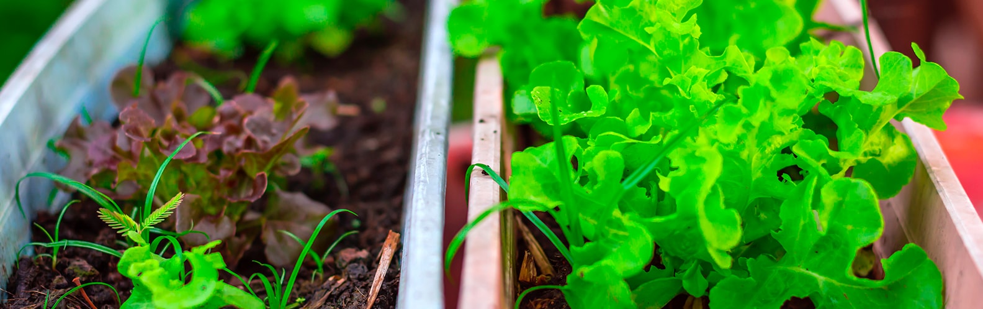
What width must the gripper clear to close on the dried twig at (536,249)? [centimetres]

0.7

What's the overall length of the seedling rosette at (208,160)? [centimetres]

18.4

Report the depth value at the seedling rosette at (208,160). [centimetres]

63.0

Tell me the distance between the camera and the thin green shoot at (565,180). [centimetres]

48.0

